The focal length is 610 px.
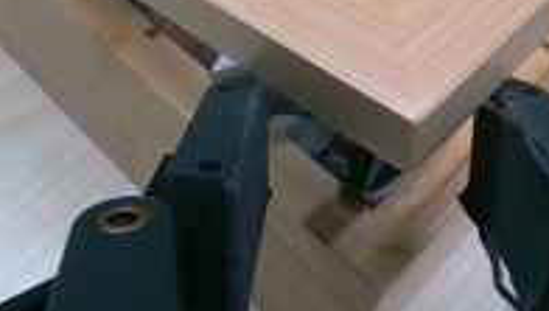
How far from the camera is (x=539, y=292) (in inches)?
3.07

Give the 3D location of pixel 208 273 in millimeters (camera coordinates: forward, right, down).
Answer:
(79, -8, 14)

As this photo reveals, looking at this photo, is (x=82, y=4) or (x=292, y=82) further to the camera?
(x=82, y=4)

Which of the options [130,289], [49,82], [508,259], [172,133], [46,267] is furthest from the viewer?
[49,82]

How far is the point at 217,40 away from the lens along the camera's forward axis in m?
0.100

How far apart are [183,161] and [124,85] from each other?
0.263 ft

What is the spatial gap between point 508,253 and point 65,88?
0.156 meters

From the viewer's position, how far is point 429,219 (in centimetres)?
12.1

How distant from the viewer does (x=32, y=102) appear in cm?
22.7

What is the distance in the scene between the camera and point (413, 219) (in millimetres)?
122

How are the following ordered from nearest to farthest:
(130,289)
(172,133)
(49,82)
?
(130,289)
(172,133)
(49,82)

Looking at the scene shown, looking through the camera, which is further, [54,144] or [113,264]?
[54,144]

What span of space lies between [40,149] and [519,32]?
176 mm

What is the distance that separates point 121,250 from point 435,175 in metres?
0.064

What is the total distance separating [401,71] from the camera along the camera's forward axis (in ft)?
0.267

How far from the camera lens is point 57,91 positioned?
213 millimetres

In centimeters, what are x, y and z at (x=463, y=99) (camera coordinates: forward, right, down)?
(8.4, 2.7, -0.8)

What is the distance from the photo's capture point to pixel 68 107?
216mm

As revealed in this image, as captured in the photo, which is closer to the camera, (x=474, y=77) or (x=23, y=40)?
(x=474, y=77)

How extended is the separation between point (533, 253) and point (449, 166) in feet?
0.113

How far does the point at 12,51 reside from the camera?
0.750ft

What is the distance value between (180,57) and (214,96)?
0.048m

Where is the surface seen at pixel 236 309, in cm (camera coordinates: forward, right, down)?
(8.1, -0.5, 1.9)
